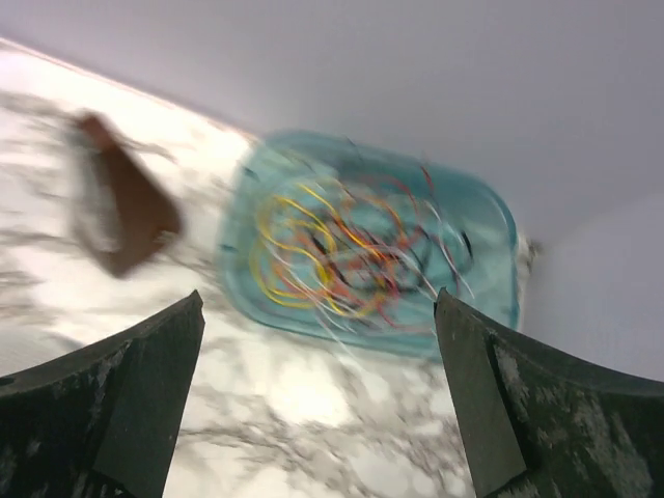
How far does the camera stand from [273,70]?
18.87 inches

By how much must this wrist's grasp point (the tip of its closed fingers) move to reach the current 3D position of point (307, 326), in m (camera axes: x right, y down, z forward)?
(-0.028, 0.075, 0.368)

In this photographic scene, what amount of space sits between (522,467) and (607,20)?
384mm

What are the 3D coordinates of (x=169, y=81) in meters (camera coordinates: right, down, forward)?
(-0.225, -0.232, 0.552)

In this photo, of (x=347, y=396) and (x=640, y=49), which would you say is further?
(x=347, y=396)

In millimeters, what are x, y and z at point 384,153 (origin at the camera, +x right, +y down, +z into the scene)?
(66, -130, 541)

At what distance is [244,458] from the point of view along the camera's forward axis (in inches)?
17.92

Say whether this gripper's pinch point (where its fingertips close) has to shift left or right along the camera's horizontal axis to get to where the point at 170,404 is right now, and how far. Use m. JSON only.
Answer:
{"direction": "left", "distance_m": 0.042}

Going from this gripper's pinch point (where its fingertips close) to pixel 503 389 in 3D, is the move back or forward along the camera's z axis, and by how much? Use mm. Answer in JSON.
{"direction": "back", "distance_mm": 58}

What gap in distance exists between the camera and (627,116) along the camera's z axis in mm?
401

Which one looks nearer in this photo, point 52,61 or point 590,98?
point 590,98

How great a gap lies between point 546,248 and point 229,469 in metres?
0.557

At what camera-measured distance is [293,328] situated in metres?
0.515

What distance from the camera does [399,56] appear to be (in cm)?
41.4

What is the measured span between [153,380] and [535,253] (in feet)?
2.209

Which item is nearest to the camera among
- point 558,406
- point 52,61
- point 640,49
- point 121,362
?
point 558,406

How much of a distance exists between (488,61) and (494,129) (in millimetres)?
93

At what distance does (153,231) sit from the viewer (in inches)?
18.26

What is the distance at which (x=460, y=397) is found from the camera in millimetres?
122

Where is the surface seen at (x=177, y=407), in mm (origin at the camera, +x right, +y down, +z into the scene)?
(-48, 48, 124)

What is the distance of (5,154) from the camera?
508 millimetres

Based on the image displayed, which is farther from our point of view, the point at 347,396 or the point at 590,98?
the point at 347,396

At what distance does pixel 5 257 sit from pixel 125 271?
136 millimetres

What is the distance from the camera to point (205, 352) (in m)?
0.483

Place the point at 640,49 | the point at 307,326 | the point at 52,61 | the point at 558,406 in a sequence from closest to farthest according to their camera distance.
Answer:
the point at 558,406, the point at 640,49, the point at 307,326, the point at 52,61

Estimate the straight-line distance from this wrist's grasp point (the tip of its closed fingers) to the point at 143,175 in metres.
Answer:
0.313

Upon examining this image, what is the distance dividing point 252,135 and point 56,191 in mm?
265
